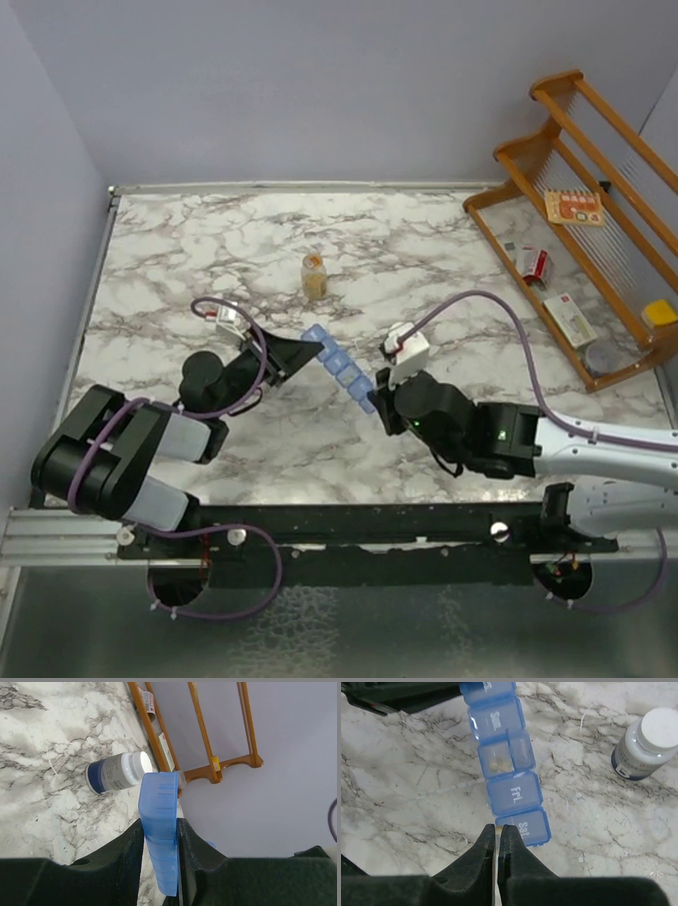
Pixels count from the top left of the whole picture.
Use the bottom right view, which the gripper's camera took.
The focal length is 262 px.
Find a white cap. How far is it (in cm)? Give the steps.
Position in the image: (650, 744)
Endpoints: (646, 714), (677, 746)
Span in pixels = sqrt((677 - 646)^2 + (746 - 714)^2) = 45 px
Physical span ≈ 3.8 cm
Distance from the camera = focal length * physical span / span in pixels = 262 * 3.8 / 45 = 22.1 cm
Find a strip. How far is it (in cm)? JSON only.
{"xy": [528, 828], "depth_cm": 19.7}
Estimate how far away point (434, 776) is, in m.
0.33
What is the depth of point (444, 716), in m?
0.35
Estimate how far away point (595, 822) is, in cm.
29.9
